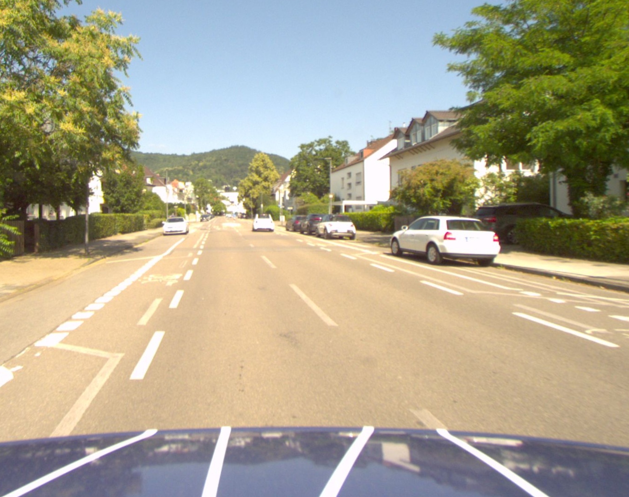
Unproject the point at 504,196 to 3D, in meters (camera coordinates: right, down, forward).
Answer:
(9.73, -2.87, 25.15)

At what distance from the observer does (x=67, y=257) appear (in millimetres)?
14745

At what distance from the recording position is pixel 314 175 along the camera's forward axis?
7373cm

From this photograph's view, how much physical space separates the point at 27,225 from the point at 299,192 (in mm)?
60397

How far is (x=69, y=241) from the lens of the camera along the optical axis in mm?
17722

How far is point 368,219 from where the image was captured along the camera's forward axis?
109 feet

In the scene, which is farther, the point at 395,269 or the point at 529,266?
the point at 529,266

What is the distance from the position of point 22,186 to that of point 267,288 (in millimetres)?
10505

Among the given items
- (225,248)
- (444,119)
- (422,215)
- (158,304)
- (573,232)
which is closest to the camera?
(158,304)

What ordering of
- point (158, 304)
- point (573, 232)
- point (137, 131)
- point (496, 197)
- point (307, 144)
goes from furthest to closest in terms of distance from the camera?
point (307, 144) → point (496, 197) → point (573, 232) → point (137, 131) → point (158, 304)

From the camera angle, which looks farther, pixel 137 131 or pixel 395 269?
pixel 137 131

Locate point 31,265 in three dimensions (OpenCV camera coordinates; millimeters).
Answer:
(-9213, 616, 12169)

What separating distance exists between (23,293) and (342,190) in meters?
53.3

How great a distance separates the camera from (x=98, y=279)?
1033 cm

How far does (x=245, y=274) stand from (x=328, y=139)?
2687 inches

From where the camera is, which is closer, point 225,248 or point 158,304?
point 158,304

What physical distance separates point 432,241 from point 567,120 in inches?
224

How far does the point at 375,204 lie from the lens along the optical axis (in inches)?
1668

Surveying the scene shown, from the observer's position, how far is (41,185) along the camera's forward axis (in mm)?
14534

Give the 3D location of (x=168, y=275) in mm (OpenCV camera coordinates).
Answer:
(-4029, 745, 10970)

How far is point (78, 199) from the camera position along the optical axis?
16211 millimetres

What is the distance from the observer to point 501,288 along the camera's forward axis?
10316 mm

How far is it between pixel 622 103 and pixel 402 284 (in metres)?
8.16
